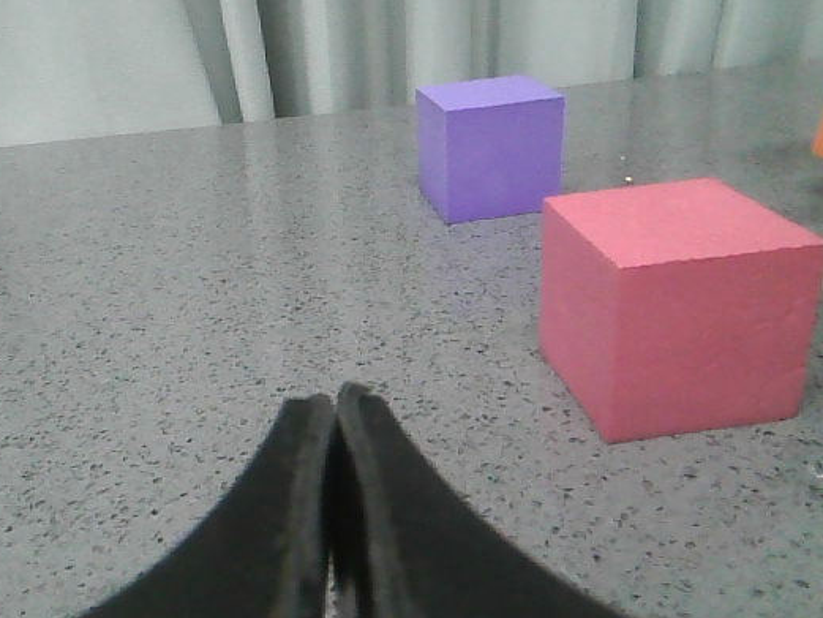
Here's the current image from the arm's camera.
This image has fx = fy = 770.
[request] How much is the width of the matte purple foam cube at pixel (x=490, y=133)? In centimetres, please. Answer in a sentence.
[reply] For the matte purple foam cube at pixel (x=490, y=133), the width is 7.8 cm.
[request] For my depth test, please say which of the matte pinkish-red foam cube at pixel (x=683, y=288) and the matte purple foam cube at pixel (x=490, y=133) is the farther object. Answer in a sentence.
[reply] In this photo, of the matte pinkish-red foam cube at pixel (x=683, y=288) and the matte purple foam cube at pixel (x=490, y=133), the more distant one is the matte purple foam cube.
